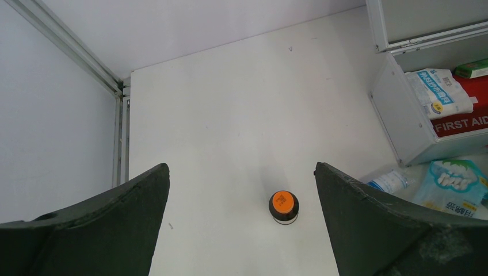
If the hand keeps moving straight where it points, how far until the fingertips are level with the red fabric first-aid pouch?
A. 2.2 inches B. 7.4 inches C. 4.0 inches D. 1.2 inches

B

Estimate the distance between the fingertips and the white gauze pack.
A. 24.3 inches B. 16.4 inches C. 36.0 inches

B

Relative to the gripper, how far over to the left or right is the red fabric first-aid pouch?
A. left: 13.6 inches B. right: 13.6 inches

B

